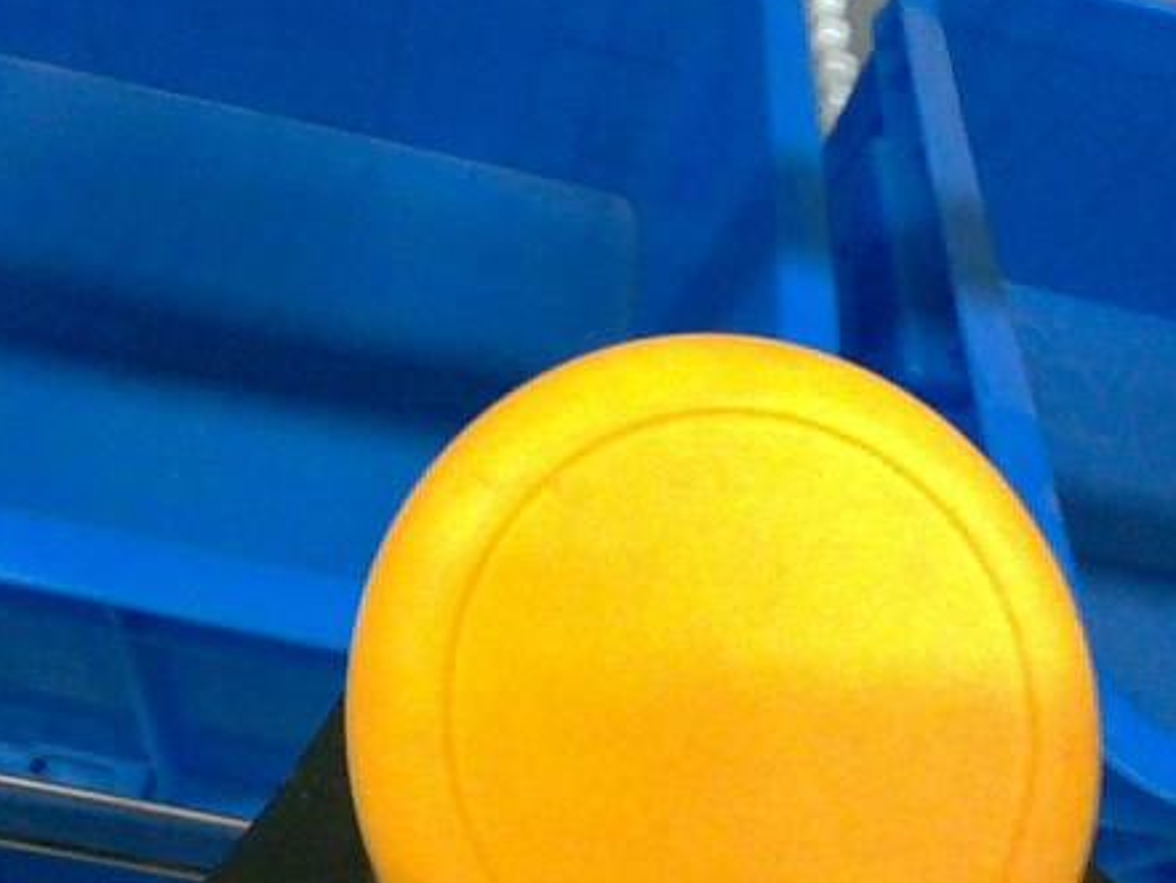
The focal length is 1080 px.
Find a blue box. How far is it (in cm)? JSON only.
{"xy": [153, 129], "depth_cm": 49.4}
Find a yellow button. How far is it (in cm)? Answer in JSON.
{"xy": [721, 668], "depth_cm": 6.2}
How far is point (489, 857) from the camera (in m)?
0.060
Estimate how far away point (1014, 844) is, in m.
0.061
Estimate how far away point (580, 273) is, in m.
0.486
